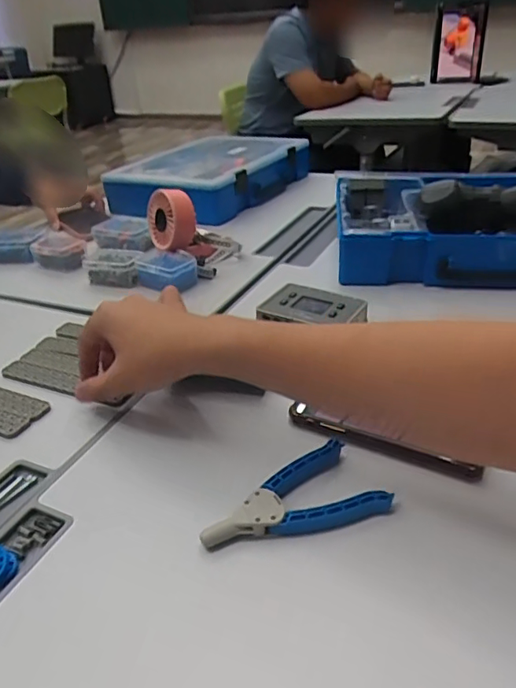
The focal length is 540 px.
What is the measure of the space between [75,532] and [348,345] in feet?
0.75

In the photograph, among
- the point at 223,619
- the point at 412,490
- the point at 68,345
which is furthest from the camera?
the point at 68,345

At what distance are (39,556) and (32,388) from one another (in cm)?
20.9

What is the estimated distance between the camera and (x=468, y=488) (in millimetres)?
396

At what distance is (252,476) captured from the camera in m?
0.42

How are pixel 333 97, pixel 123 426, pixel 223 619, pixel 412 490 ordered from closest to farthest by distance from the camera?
pixel 223 619, pixel 412 490, pixel 123 426, pixel 333 97

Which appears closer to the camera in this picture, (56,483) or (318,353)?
(318,353)

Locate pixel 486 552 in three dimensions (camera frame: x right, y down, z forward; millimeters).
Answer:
(151, 138, 358)

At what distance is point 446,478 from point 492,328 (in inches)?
5.32

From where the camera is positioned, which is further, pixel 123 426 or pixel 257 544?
pixel 123 426

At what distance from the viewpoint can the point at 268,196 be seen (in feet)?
3.28

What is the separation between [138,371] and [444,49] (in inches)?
87.77

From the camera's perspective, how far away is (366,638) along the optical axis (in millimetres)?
331

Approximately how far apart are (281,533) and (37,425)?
249 millimetres

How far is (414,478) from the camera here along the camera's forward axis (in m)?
0.41

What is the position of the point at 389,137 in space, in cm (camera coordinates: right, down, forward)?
(42.0, -65.8, 172.1)

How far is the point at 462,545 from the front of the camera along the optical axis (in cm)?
36.3

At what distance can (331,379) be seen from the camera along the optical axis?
36.8 cm

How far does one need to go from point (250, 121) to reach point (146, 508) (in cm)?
190.9

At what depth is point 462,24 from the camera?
6.635ft

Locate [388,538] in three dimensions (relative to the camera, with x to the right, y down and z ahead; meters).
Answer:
(0.089, 0.133, 0.369)

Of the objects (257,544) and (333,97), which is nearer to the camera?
(257,544)

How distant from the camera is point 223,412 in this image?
0.48 meters
